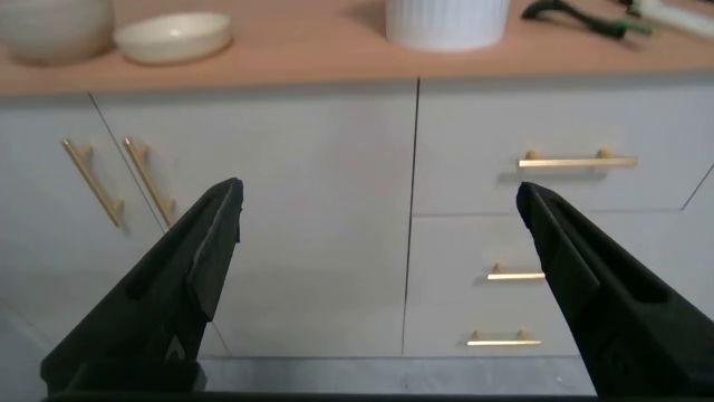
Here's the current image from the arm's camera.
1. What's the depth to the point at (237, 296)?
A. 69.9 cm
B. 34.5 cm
A
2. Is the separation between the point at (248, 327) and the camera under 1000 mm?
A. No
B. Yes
B
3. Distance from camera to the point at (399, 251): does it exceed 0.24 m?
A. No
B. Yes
B
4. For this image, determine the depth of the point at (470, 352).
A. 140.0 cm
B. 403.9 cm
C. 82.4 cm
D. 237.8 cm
C
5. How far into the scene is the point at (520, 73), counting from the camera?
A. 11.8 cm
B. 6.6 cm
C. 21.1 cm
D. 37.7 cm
D
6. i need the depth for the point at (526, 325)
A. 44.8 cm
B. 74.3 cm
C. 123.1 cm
B
